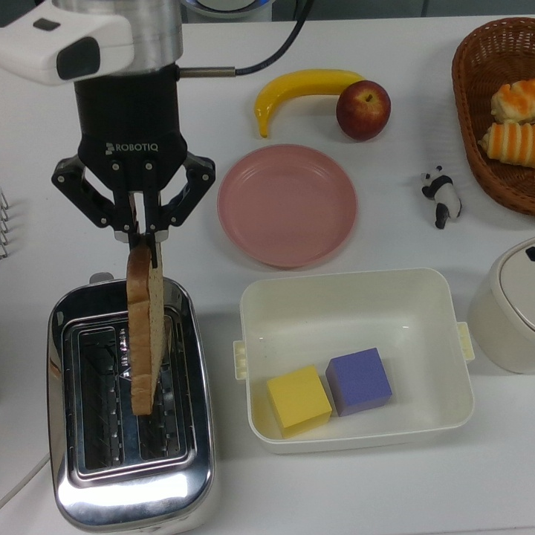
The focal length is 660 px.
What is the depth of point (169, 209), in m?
0.555
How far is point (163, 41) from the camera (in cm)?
45.1
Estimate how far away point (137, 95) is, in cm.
46.4
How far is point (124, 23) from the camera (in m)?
0.426
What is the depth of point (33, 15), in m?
0.434
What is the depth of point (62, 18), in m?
0.424
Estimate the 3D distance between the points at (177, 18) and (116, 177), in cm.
13.0
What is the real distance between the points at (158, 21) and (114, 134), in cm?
8.6
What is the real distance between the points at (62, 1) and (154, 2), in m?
0.060
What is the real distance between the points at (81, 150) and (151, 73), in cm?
8.1
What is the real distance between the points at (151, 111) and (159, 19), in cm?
6.5
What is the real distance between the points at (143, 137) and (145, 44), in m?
0.068
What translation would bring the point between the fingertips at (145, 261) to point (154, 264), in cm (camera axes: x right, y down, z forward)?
1.0, 0.2, -1.0
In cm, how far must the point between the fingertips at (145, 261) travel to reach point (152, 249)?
2.4
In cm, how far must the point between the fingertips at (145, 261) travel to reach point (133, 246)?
2.7
